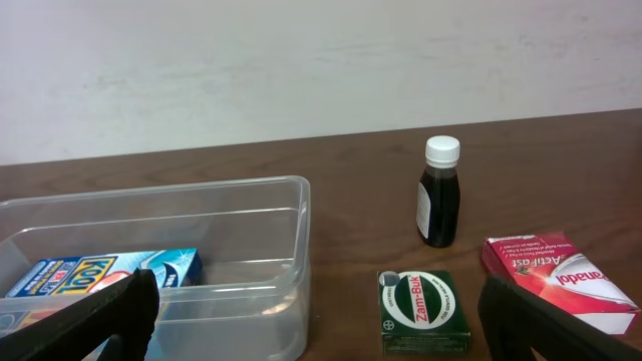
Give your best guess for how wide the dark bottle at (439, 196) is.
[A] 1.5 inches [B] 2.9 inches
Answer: A
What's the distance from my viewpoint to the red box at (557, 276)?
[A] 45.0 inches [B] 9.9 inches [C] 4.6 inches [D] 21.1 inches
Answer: B
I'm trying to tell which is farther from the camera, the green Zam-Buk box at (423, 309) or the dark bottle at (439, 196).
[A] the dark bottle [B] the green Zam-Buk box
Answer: A
